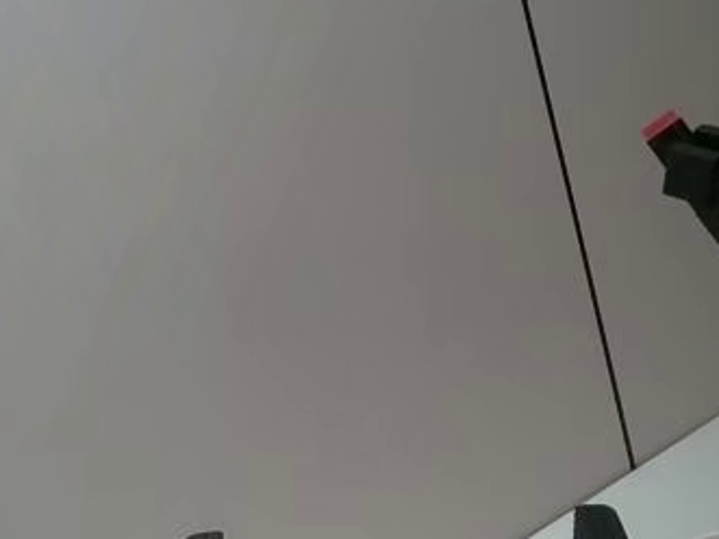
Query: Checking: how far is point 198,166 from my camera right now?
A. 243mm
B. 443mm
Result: B. 443mm
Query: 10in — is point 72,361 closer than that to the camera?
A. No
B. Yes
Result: A. No
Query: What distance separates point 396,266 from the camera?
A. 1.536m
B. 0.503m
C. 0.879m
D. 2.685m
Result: B. 0.503m
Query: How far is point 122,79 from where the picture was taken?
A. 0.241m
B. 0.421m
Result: B. 0.421m
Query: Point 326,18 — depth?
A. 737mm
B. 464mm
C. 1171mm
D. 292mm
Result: B. 464mm
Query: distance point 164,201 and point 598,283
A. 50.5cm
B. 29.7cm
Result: B. 29.7cm
